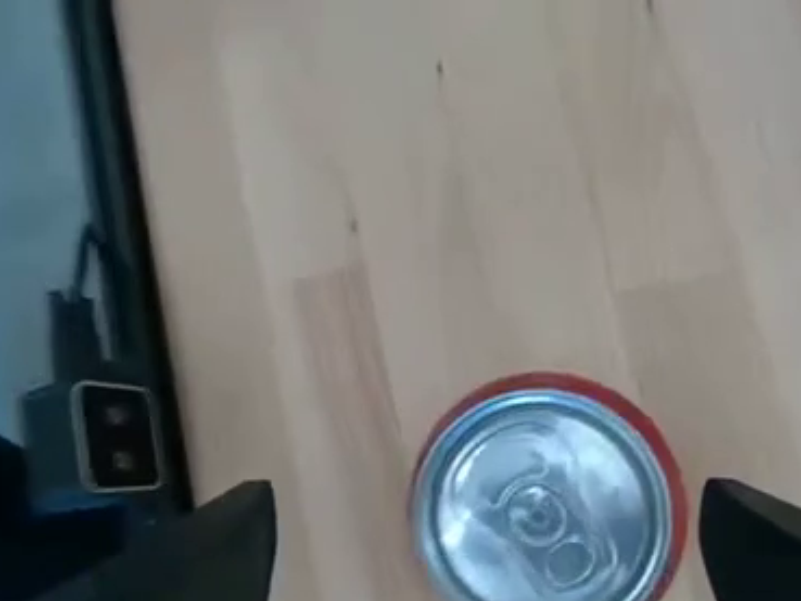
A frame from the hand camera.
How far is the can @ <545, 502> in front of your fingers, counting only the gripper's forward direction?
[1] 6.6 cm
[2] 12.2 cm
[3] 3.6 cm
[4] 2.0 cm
[3]
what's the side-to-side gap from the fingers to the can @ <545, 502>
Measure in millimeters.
Right by 14 mm.
